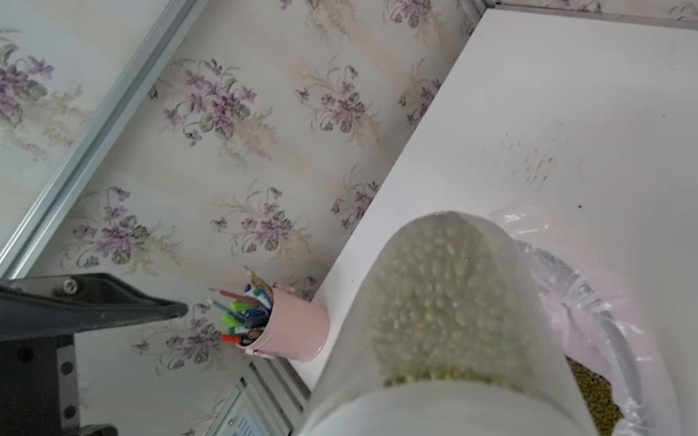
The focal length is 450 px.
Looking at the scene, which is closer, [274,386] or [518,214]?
[518,214]

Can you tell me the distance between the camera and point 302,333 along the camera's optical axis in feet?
2.37

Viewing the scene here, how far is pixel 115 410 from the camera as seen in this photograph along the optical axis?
783 millimetres

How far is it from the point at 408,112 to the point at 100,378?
2.099ft

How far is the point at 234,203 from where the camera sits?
764 millimetres

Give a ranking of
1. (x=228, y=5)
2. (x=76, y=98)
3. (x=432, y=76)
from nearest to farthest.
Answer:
(x=76, y=98) → (x=228, y=5) → (x=432, y=76)

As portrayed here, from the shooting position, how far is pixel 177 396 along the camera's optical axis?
825 millimetres

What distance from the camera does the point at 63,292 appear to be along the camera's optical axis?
236 millimetres

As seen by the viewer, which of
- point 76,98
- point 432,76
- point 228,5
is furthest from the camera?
point 432,76

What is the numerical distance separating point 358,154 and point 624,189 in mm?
476

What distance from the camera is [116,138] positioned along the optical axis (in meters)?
0.66

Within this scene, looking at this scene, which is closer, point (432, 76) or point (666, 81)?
point (666, 81)

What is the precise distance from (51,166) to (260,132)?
25.5 centimetres

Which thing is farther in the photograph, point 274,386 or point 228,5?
point 274,386

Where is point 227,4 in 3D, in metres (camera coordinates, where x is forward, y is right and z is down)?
(0.664, -0.156, -0.272)

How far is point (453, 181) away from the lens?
2.329 feet

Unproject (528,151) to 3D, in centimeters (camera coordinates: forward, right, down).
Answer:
(62.9, 26.9, -9.2)

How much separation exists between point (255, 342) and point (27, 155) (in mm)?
342

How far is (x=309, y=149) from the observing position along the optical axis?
2.622 feet

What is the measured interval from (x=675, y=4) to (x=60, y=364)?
739 mm

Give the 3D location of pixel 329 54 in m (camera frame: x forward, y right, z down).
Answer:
(0.758, -0.024, -0.248)

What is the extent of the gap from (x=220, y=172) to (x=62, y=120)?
19.1 centimetres

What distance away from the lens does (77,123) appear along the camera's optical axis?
2.060 ft
